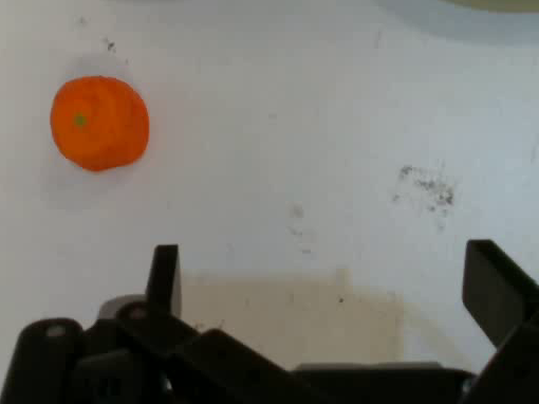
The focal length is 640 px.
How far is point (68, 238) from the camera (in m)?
0.454
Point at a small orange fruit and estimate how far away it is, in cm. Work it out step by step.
Position in the image: (98, 113)
Edges: (51, 123), (148, 123)
Apparent size = 148 - 51 = 97 px
Real size ≈ 6.4 cm
Distance = focal length · real size / apparent size = 640 · 6.4 / 97 = 42.2 cm
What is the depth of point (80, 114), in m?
0.405
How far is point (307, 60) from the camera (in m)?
0.424
